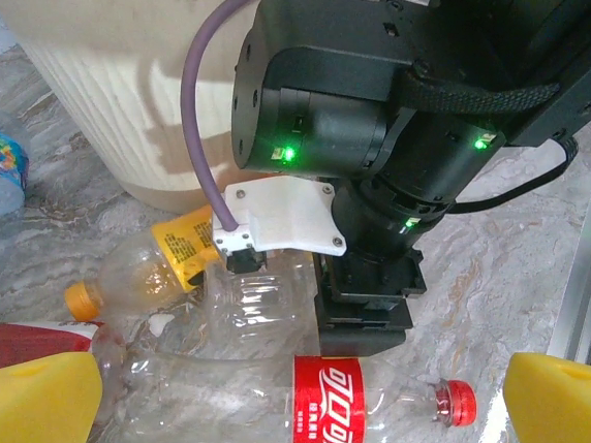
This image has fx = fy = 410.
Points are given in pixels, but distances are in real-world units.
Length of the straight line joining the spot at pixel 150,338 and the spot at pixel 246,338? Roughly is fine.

Roughly 8 centimetres

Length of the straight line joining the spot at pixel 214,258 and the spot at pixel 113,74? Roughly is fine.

Roughly 15 centimetres

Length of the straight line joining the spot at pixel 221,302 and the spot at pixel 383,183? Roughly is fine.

Roughly 16 centimetres

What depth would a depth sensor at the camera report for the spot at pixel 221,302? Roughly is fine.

Roughly 30 centimetres

